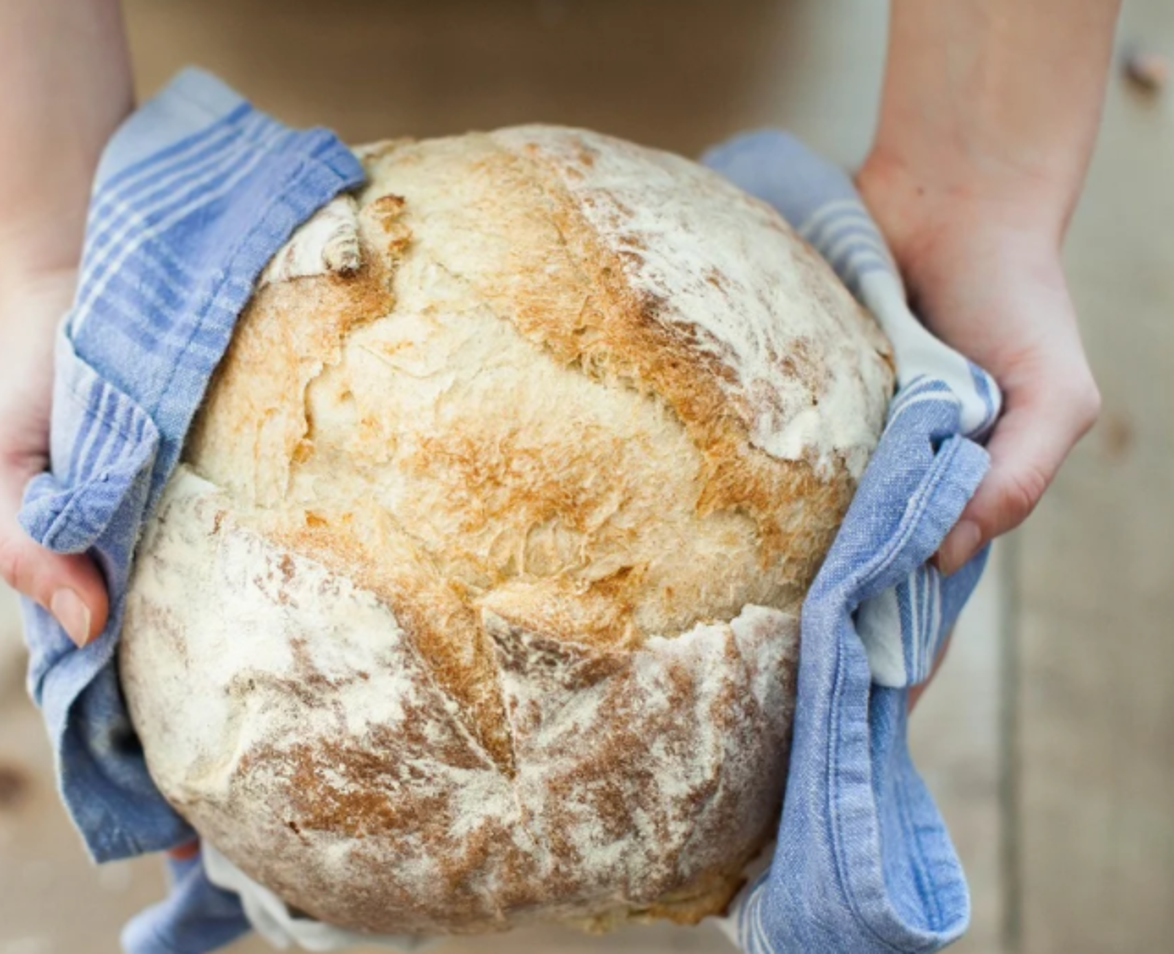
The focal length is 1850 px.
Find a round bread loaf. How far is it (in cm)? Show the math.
Location: (507, 540)
Edges: (325, 920), (683, 160)
Size in the image = √((683 - 325)² + (920 - 160)²) = 840 px
Real size ≈ 24.5 cm
Depth = focal length · real size / size in the image = 1850 · 24.5 / 840 = 54.0 cm
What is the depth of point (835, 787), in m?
0.533
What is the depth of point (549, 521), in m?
0.531
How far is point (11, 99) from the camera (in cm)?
61.2
